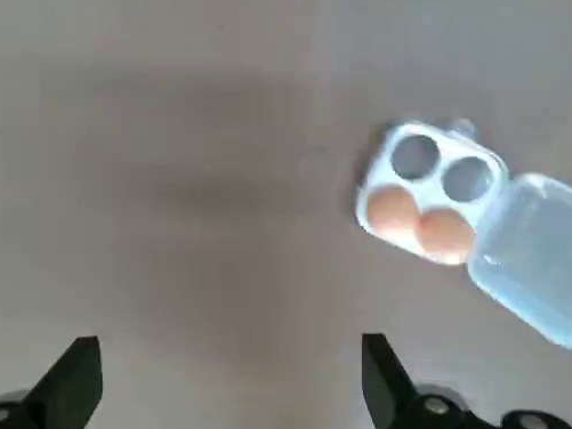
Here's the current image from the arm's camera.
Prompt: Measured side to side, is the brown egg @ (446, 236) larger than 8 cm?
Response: no

